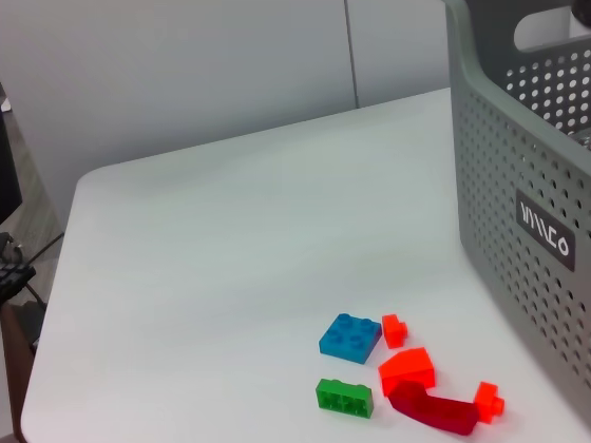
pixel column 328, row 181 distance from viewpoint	0.62 m
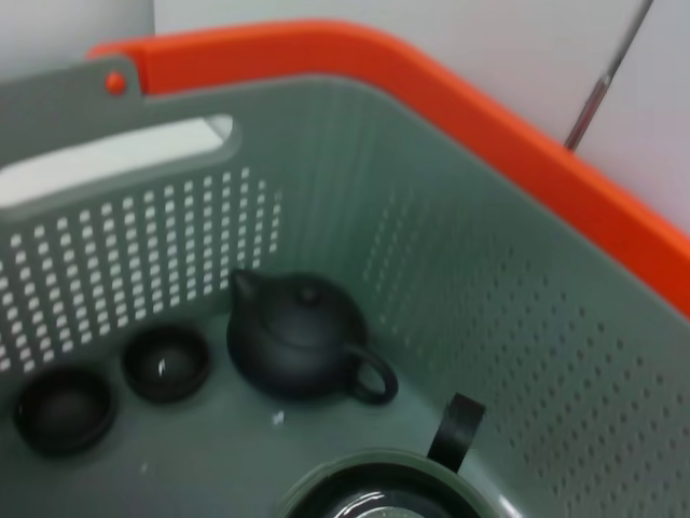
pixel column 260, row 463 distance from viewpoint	0.35 m
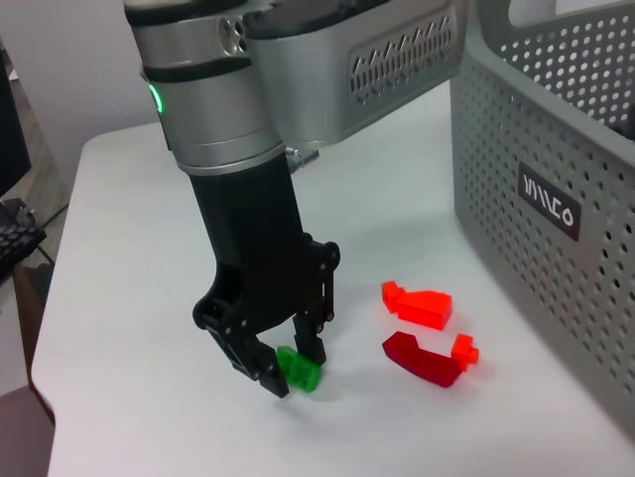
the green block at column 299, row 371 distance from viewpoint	0.36 m
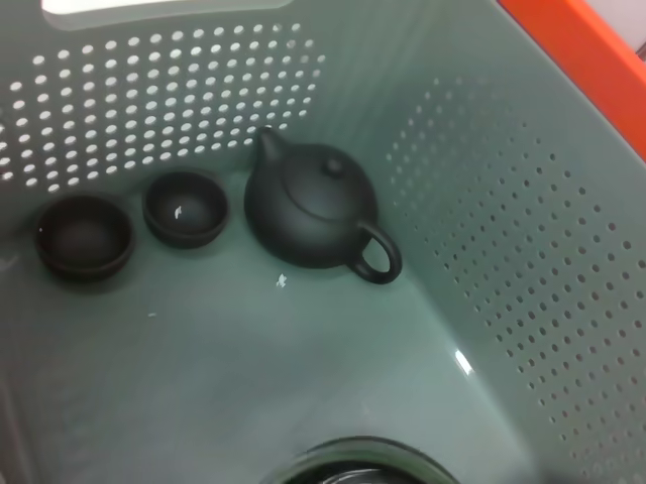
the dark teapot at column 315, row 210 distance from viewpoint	0.34 m
